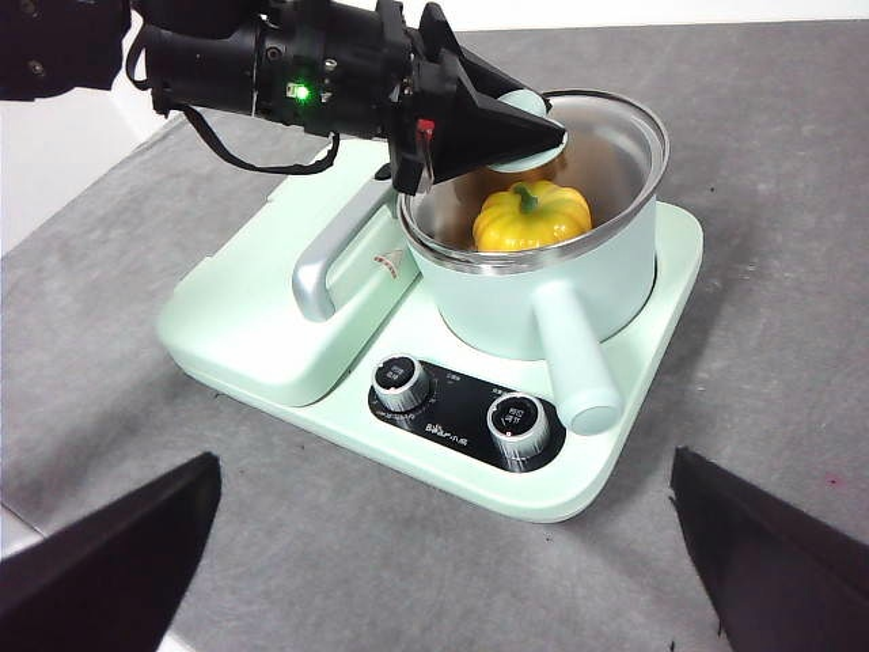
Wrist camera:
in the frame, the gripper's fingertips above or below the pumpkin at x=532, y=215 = below
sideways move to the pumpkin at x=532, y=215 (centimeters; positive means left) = -5.6
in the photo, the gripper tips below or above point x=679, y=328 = below
